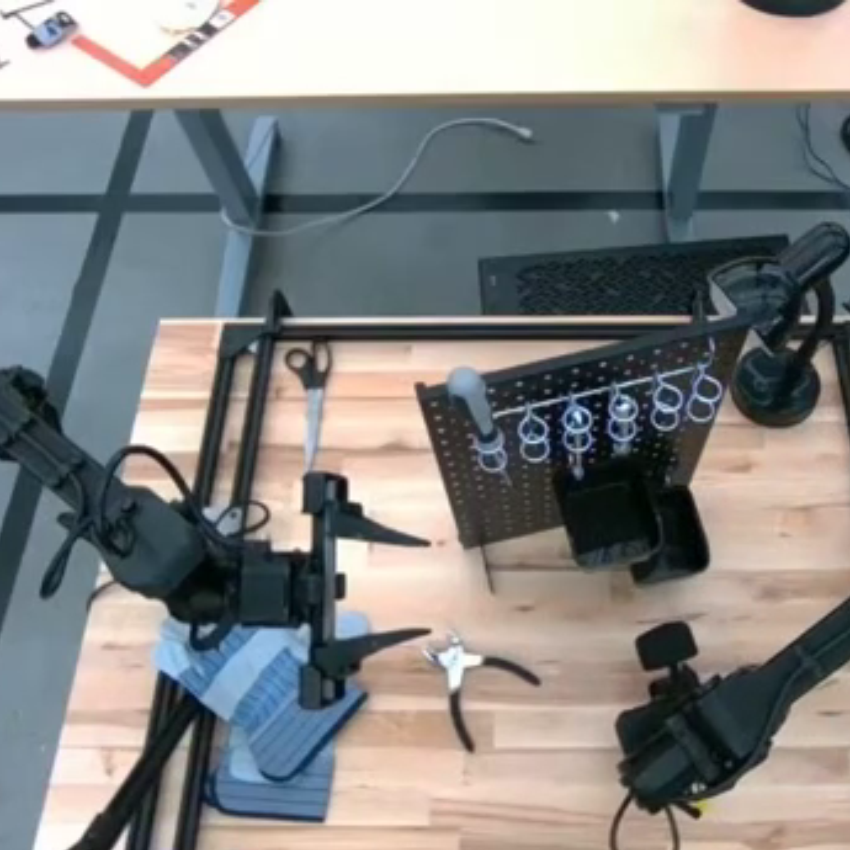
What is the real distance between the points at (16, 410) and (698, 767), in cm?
68.1
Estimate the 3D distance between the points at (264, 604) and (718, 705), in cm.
39.1
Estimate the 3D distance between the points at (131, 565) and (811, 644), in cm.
52.9
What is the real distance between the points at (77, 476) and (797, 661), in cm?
62.5
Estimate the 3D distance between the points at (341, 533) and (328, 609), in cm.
6.6
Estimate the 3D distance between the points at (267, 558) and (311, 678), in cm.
10.1
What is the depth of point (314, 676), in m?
0.58
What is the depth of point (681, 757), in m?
0.72
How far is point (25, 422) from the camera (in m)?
0.67
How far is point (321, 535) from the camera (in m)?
0.62
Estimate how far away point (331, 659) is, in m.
0.58
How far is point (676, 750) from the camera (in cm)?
72.4
